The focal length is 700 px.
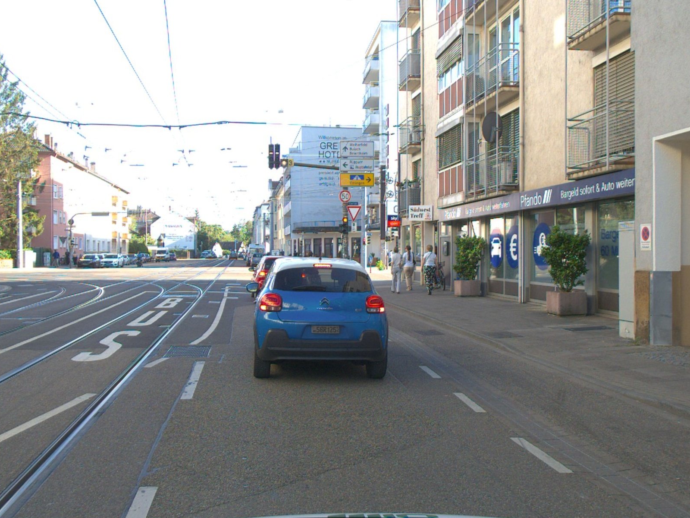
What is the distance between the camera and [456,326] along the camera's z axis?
14.7 meters

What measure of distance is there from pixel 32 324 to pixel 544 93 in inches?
537

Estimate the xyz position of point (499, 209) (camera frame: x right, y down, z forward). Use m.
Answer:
(4.45, -1.35, 20.05)

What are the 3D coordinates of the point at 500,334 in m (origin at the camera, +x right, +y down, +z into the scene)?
(2.89, 1.33, 12.91)

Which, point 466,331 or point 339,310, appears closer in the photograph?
point 339,310

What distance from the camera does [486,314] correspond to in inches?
647

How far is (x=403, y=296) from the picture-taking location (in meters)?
23.5

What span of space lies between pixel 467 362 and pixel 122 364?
16.3 feet

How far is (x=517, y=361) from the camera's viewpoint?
407 inches

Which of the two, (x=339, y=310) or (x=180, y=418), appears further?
(x=339, y=310)

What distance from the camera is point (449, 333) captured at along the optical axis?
46.3ft

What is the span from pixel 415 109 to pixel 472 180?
10.6 metres

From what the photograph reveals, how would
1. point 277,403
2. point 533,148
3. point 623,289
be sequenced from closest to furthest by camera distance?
point 277,403, point 623,289, point 533,148

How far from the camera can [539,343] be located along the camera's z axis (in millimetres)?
11608

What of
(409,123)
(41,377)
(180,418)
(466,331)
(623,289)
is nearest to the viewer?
(180,418)

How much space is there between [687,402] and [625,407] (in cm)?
59

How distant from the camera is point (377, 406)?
728 cm

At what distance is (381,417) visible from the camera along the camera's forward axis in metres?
6.82

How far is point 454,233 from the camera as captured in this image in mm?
25693

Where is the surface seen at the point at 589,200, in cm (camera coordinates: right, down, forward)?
(547, -123, 1558)

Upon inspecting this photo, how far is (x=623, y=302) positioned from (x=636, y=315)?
0.45m

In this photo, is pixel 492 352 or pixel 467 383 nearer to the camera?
pixel 467 383

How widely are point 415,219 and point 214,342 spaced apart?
1758cm
